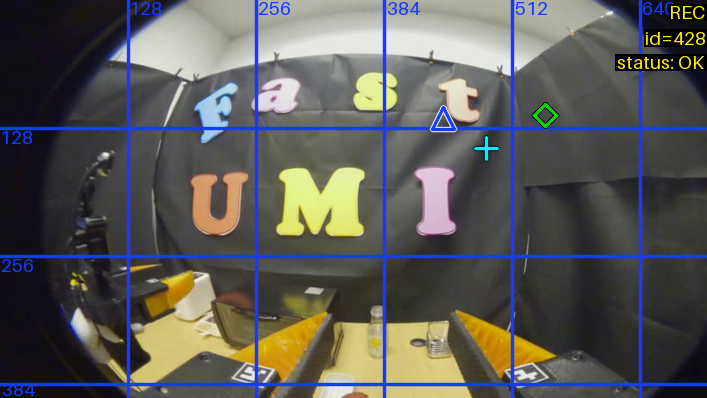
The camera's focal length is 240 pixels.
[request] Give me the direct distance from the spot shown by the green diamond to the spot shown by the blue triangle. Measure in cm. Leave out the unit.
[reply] 45.5
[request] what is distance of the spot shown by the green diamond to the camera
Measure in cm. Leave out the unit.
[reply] 64.7
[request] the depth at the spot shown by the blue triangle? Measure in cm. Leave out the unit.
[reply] 89.0
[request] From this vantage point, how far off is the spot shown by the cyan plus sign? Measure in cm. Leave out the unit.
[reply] 85.3
